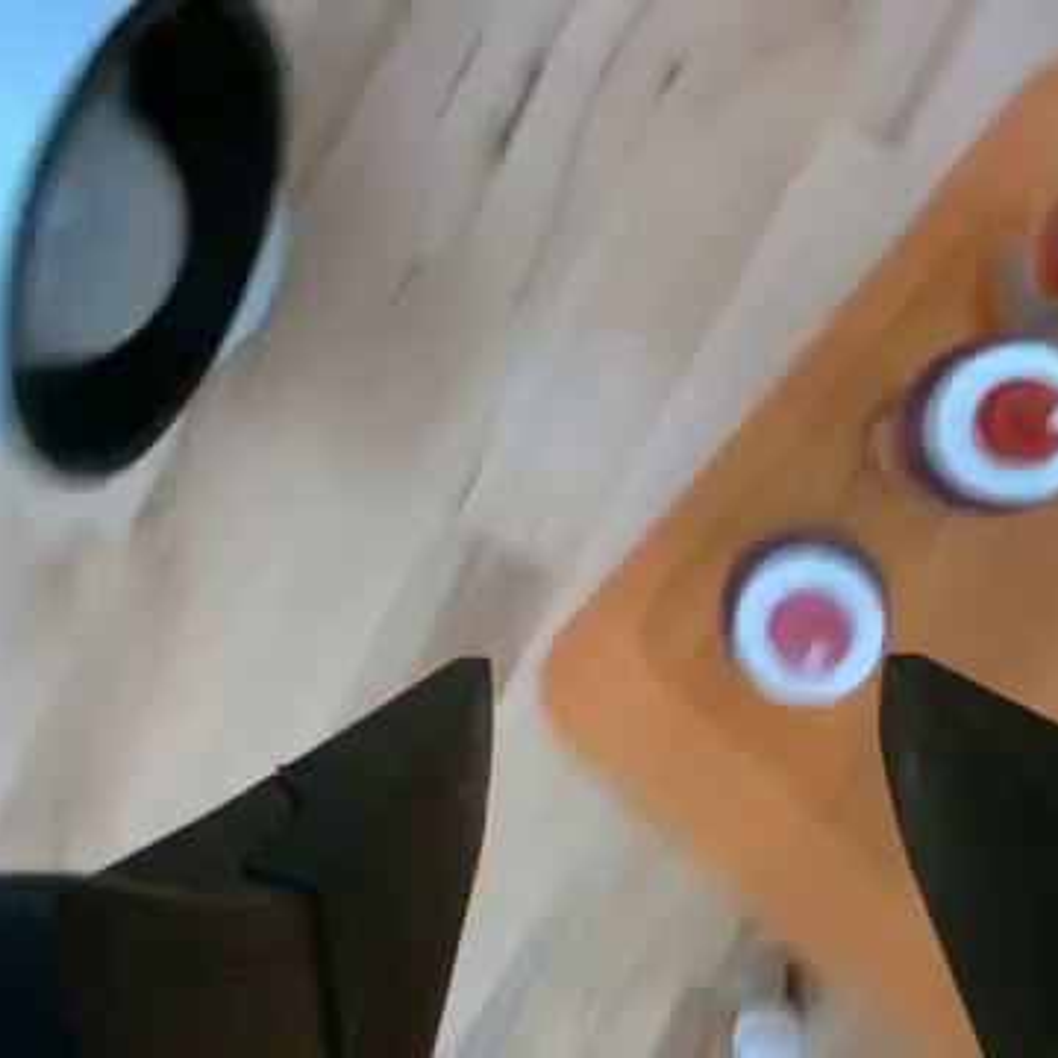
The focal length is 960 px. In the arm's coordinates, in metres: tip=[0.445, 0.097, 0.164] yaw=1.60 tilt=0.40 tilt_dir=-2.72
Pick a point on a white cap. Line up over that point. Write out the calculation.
White cap: pixel (812, 603)
Spot straight below the gripper: (720, 649)
Gap right in the picture ≈ 0.016 m
Gap up in the picture ≈ 0.009 m
Picture right, in the arm's axes = (cos(yaw), sin(yaw)) = (cos(1.60), sin(1.60)) = (-0.029, 1.000)
Picture up, in the arm's axes = (-sin(yaw), cos(yaw)) = (-1.000, -0.029)
Move = gap right × picture right + gap up × picture up = 0.016 × (-0.029, 1.000) + 0.009 × (-1.000, -0.029) = (-0.009, 0.016) m
Goal = tip + move = (0.445, 0.097) + (-0.009, 0.016) = (0.436, 0.113) m
Length of the move = √((-0.009)² + 0.016²) = 0.018 m
Lined up already (within 0.02 m)? 0.018 < 0.02, so yes
